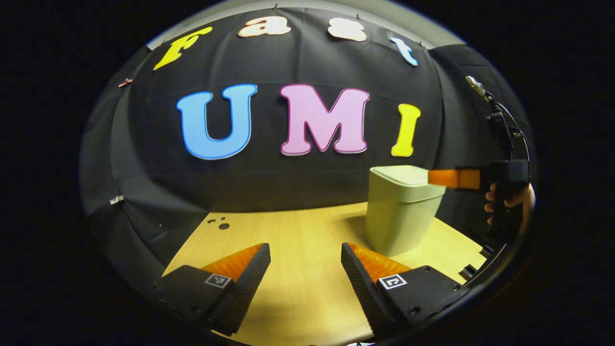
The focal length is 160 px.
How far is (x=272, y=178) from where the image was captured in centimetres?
63.2

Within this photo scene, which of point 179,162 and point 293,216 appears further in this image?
point 293,216

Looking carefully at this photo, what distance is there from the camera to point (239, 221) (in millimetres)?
653

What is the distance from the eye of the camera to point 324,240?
0.536 meters

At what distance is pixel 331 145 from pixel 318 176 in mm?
158

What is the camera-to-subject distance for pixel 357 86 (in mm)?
535

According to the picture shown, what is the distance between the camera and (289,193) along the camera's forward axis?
0.690 m

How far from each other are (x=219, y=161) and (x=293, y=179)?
0.323 m

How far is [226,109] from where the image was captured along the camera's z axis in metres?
0.476

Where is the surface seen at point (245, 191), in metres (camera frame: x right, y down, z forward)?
(-0.288, 0.073, 0.641)

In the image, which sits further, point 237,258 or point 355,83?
point 355,83

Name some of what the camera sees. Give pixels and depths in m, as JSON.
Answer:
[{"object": "pale green desktop bin", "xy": [400, 216], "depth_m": 0.348}, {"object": "wooden table", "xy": [289, 289], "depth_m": 0.305}]

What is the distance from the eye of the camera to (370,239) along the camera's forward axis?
494 millimetres

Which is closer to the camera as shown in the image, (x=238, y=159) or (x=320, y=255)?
(x=320, y=255)

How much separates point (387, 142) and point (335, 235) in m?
0.518

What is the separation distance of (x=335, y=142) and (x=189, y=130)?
0.606 m

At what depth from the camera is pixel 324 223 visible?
65.8 centimetres

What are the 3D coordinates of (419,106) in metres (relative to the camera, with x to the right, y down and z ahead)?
(0.598, -0.436, 0.611)
